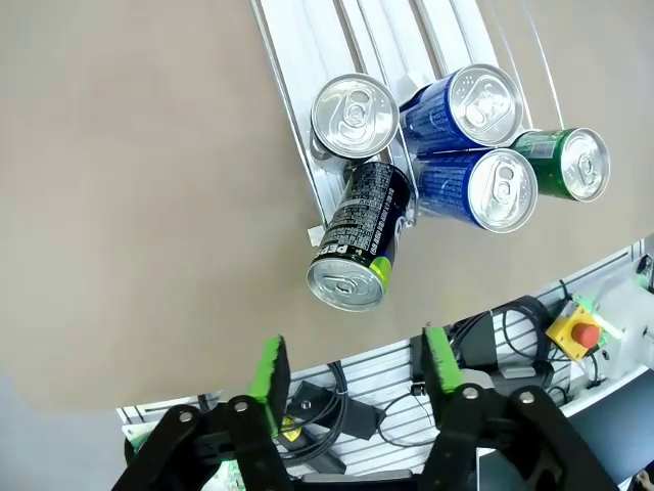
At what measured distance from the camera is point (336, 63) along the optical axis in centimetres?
30.8

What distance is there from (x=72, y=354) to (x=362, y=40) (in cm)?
46.4

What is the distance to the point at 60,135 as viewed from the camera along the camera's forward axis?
0.302m

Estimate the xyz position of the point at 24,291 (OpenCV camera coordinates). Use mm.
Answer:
(-359, 48, 334)

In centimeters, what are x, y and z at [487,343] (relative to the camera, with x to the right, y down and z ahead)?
(25.8, 14.8, 54.4)

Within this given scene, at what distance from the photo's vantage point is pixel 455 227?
0.358 meters

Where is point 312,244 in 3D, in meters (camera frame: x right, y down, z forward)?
(-0.013, -0.005, 0.350)

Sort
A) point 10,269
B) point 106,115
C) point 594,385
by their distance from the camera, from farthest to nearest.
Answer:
point 594,385 > point 10,269 > point 106,115

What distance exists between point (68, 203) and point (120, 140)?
0.089 m

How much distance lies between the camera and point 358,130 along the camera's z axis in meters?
0.209

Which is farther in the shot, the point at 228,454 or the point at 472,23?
the point at 472,23

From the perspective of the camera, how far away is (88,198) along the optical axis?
12.60 inches

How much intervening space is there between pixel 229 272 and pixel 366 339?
15.5cm

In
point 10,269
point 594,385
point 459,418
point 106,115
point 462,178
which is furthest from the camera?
point 594,385

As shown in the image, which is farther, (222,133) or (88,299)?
(88,299)

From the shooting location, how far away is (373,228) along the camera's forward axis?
237 millimetres

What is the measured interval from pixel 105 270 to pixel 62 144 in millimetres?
141

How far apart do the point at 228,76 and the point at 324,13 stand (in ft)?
0.350

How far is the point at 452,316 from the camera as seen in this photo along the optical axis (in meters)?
0.380

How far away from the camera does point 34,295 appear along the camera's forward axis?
336 millimetres

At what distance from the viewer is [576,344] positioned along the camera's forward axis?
19.38 inches

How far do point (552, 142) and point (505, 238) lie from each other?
0.541ft
